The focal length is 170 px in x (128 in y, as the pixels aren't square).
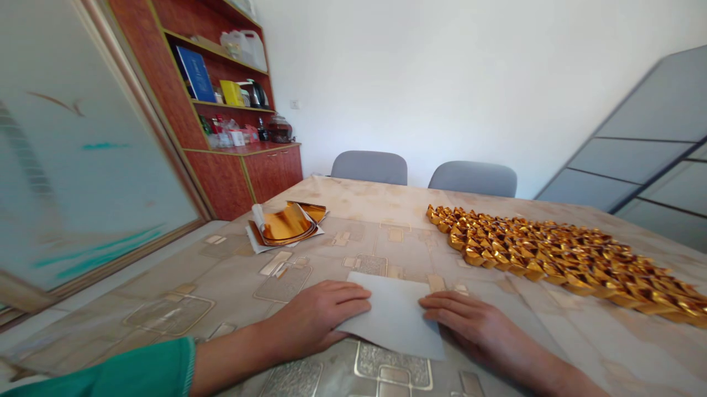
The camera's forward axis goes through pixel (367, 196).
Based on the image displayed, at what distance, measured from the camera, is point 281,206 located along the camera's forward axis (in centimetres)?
56.7

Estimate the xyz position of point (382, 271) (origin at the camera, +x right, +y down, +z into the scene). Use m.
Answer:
(0.030, 0.194, 0.337)

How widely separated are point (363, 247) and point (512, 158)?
6.572 ft

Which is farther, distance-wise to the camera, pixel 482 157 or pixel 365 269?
pixel 482 157

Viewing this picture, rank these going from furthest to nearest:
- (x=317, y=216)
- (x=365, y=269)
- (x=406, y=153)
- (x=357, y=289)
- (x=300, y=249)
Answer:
(x=406, y=153) → (x=317, y=216) → (x=300, y=249) → (x=365, y=269) → (x=357, y=289)

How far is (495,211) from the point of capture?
2.121ft

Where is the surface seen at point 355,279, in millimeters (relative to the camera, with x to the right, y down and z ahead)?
(-21, 199, 312)

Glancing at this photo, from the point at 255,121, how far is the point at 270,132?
185 millimetres

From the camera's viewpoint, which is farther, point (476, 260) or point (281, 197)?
point (281, 197)

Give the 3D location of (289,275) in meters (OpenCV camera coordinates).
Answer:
(-0.139, 0.190, 0.312)

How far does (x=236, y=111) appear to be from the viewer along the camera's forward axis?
4.757 feet

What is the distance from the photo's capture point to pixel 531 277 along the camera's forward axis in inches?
13.69

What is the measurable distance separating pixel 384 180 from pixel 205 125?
1.336 metres

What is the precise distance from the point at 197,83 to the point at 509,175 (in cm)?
183.7

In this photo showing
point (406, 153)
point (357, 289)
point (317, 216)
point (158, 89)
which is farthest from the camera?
point (406, 153)

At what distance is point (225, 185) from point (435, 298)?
1.559 metres

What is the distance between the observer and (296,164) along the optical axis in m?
1.855

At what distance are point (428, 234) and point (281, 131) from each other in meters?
1.770

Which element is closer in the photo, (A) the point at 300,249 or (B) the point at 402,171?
(A) the point at 300,249

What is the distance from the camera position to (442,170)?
0.871m

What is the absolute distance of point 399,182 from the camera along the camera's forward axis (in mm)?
940

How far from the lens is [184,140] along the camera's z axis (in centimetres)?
109.0

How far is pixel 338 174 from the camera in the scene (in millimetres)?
891
